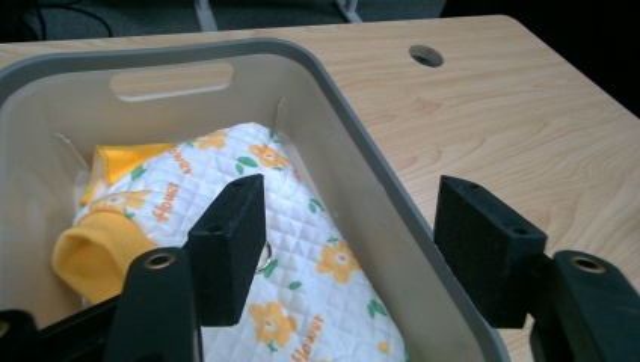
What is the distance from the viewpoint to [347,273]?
0.697 ft

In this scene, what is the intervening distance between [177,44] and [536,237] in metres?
0.380

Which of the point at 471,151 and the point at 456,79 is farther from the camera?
the point at 456,79

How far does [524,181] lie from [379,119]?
16.3 centimetres

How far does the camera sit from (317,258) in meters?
0.213

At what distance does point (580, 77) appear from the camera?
48.9cm

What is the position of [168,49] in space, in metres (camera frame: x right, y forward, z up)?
(-0.100, 0.215, 0.087)

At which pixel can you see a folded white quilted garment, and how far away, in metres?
[302,249], 0.215 metres

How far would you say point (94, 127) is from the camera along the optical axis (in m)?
0.228

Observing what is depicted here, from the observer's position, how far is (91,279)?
18.7 cm

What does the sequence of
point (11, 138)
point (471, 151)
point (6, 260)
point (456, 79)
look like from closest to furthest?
point (6, 260) < point (11, 138) < point (471, 151) < point (456, 79)

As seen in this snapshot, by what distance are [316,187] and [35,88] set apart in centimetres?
19.5

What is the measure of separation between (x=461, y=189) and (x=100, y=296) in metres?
0.201

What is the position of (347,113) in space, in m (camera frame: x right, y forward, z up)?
(0.018, 0.215, 0.044)

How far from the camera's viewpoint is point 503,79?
1.460ft

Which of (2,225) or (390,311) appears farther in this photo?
(390,311)

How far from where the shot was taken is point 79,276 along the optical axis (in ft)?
0.612

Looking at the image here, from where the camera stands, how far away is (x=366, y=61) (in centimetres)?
40.8
